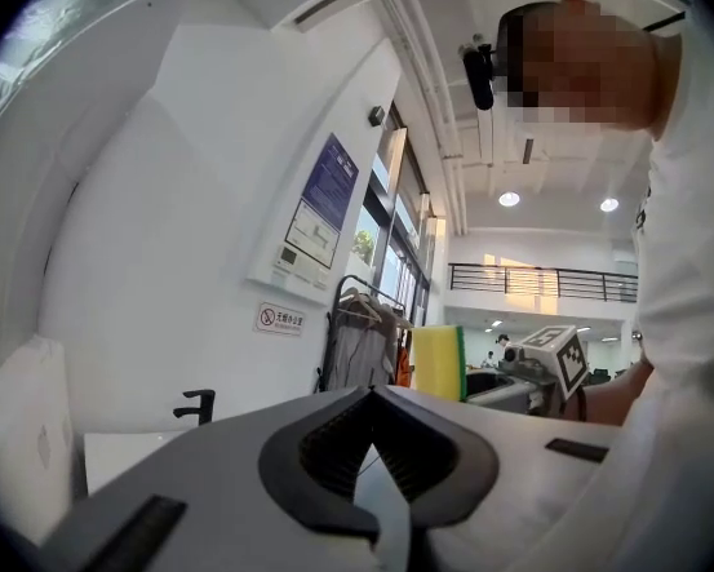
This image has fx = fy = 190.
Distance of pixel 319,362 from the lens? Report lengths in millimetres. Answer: about 977 millimetres
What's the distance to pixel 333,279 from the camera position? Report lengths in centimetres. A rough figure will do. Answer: about 99 centimetres
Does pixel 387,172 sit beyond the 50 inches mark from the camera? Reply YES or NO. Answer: YES
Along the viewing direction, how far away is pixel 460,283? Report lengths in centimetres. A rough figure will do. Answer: about 423 centimetres
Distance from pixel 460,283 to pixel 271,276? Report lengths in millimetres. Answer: about 4500 millimetres
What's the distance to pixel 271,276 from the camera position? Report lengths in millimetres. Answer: about 690 millimetres
